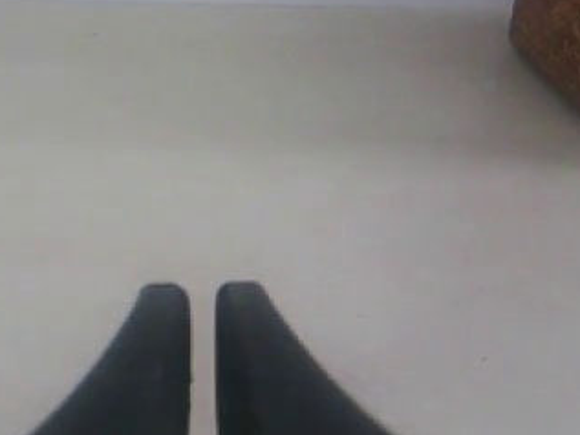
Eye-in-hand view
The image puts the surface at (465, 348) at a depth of 0.39 metres.
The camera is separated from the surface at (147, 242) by 0.43 metres.
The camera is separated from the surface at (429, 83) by 0.58 metres.
